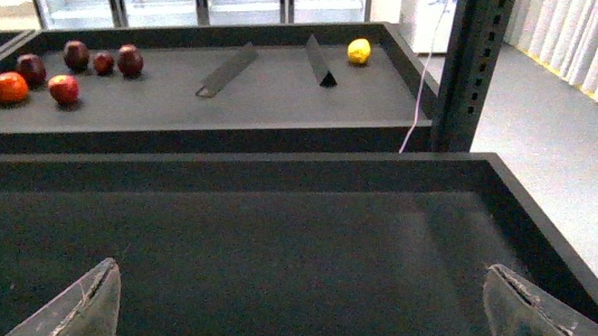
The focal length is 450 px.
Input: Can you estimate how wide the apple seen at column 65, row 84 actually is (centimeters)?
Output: about 6.7 cm
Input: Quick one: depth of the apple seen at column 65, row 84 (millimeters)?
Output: about 1093 mm
